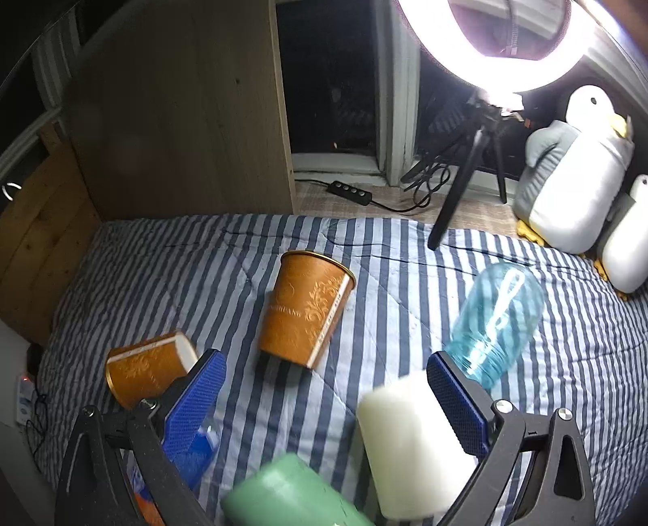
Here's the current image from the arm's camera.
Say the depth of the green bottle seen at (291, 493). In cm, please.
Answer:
Roughly 11.2 cm from the viewpoint.
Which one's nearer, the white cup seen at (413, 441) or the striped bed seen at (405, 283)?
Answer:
The white cup sits closer.
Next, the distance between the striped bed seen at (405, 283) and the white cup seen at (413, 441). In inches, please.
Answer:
6.7 in or so.
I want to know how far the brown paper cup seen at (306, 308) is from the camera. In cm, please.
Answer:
I'd say 19.2 cm.
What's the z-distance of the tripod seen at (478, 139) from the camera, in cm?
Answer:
Estimated at 21.6 cm.
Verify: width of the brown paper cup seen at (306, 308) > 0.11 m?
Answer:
No.
